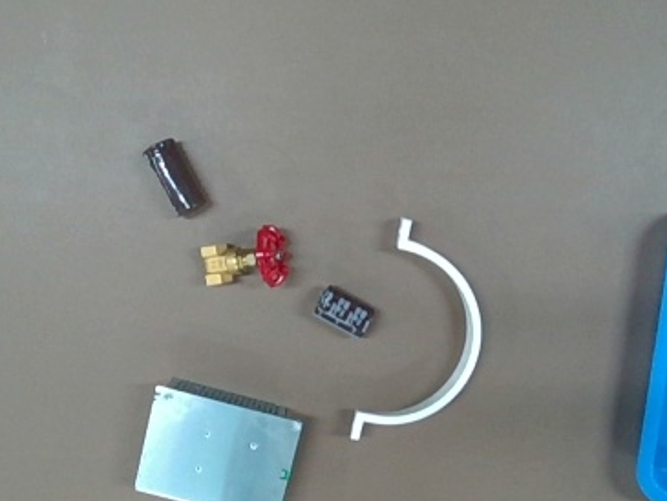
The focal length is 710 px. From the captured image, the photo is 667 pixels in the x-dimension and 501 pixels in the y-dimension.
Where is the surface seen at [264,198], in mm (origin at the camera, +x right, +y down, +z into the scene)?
(-61, -44, 625)

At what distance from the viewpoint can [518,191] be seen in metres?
0.628

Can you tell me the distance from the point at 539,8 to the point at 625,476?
421 millimetres

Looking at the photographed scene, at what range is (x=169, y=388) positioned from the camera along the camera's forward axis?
1.956 feet

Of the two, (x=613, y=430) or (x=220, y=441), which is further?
(x=613, y=430)

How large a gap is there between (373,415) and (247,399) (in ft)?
0.377

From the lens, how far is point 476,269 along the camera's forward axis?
0.631 meters

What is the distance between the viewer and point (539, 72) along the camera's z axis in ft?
2.046

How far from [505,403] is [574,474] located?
0.313ft

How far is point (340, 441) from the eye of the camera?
2.090ft

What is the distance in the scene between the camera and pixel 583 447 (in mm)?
642

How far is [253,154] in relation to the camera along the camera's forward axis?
623 mm

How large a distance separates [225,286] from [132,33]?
228 mm

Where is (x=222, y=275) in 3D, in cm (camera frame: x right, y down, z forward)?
(-9.6, 2.2, 60.6)

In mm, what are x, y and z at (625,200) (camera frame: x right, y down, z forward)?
(253, -42, 631)

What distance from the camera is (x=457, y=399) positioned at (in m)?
0.637

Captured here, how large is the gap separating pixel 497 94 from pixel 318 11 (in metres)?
0.166

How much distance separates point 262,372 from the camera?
63.3 cm

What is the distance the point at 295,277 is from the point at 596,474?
332 millimetres
